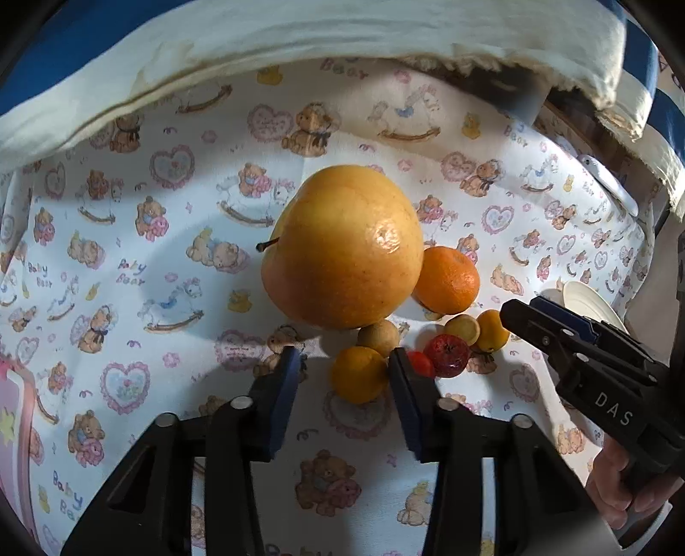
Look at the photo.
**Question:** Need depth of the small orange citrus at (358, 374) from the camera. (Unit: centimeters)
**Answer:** 11.0 cm.

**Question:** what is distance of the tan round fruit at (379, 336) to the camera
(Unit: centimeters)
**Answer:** 13.5 cm.

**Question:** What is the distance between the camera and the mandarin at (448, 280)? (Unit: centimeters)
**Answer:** 15.8 cm.

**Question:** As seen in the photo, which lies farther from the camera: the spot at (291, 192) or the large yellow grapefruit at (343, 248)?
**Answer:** The spot at (291, 192).

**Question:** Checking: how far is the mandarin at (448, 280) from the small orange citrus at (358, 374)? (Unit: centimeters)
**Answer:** 8.8 cm.

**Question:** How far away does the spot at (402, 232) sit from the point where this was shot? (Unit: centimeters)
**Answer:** 10.8 cm.

